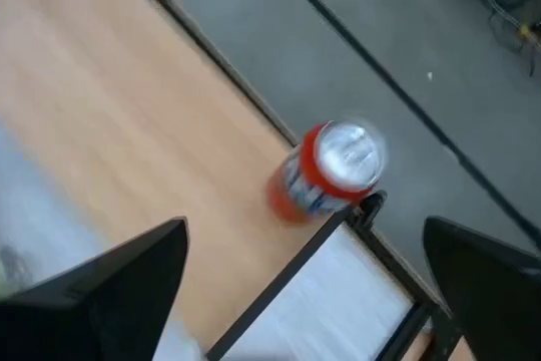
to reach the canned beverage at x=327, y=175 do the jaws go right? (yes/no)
Yes
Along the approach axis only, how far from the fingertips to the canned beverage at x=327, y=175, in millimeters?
About 117mm
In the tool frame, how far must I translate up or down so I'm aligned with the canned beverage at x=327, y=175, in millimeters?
21mm down
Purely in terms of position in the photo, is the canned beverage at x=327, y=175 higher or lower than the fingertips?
Higher
